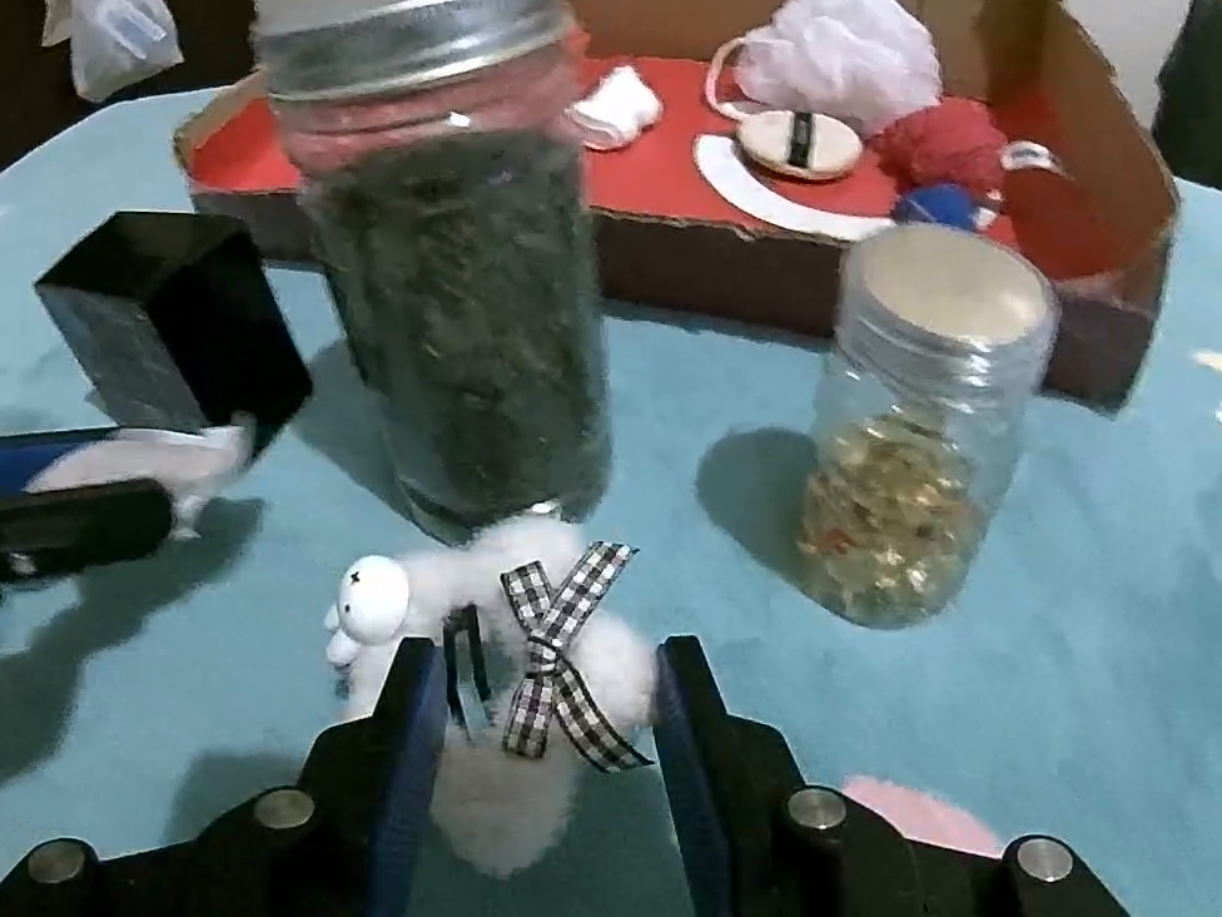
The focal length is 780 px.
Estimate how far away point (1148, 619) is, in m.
0.143
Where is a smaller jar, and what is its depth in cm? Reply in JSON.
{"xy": [942, 322], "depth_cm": 11.0}
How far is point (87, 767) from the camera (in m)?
0.153
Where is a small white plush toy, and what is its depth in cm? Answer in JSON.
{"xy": [497, 809], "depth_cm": 11.5}
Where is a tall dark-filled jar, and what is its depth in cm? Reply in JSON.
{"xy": [421, 97], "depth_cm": 10.8}
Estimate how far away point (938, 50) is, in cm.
33.8
